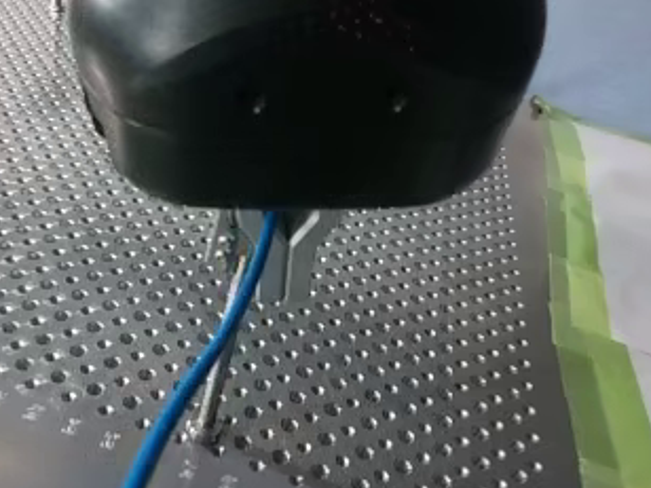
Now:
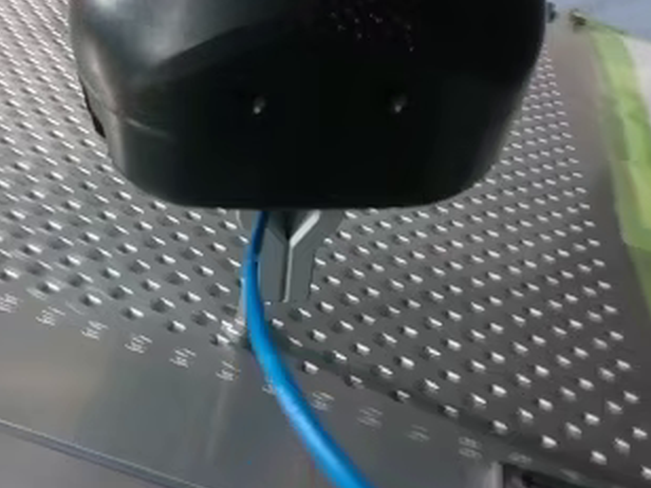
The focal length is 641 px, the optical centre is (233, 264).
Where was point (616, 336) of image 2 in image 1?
[534, 439]
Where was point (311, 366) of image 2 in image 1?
[262, 465]
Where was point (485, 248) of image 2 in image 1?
[424, 345]
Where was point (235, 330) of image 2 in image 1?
[195, 428]
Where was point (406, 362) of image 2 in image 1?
[346, 461]
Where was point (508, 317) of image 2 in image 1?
[440, 419]
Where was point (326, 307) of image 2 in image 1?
[279, 405]
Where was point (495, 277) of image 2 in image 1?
[432, 378]
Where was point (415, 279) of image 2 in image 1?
[361, 379]
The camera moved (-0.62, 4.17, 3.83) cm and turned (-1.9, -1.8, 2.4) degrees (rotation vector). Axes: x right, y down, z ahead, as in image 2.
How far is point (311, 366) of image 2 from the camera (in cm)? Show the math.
In image 1: (262, 465)
Lens distortion: small
Corrected for the turn = (262, 465) rotated by (1.9, 1.8, -2.4) degrees = (290, 440)
Parallax in y = 440 - 366 = 74 px
Pixels from centre = 440 - 264 = 176 px
Depth = (focal length * move down - pixels from centre * move ahead) / parallax = (641 * 4.17 - 176 * 3.83) / 74 = (2672.97 - 674.08) / 74 = 1998.89 / 74 = 27.0 cm
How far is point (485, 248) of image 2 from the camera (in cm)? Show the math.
In image 1: (424, 345)
Lens distortion: small
Corrected for the turn = (424, 345) rotated by (1.9, 1.8, -2.4) degrees = (448, 316)
Parallax in y = 316 - 248 = 68 px
Pixels from centre = 316 - 264 = 52 px
Depth = (focal length * move down - pixels from centre * move ahead) / parallax = (641 * 4.17 - 52 * 3.83) / 68 = (2672.97 - 199.16) / 68 = 2473.81 / 68 = 36.4 cm
